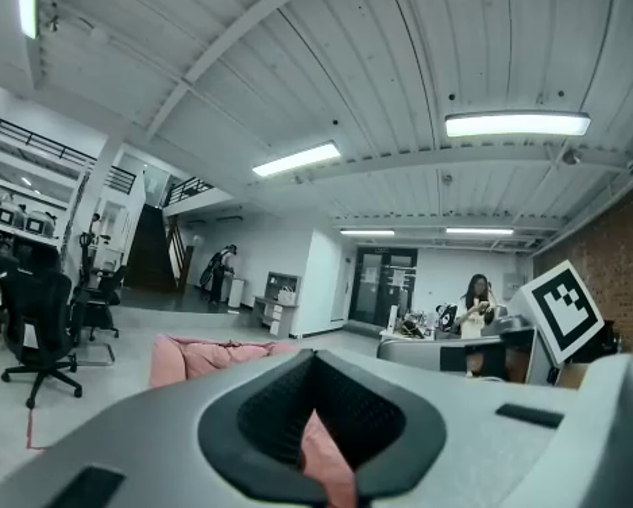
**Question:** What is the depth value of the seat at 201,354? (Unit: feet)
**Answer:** 2.3

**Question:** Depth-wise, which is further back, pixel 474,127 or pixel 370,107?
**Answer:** pixel 370,107

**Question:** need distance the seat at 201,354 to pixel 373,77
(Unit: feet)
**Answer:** 7.3

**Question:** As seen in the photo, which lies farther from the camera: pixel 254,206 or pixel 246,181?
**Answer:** pixel 254,206

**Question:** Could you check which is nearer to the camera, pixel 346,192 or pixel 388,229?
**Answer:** pixel 346,192

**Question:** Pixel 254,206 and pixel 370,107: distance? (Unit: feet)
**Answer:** 12.0

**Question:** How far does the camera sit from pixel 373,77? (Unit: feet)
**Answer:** 4.5

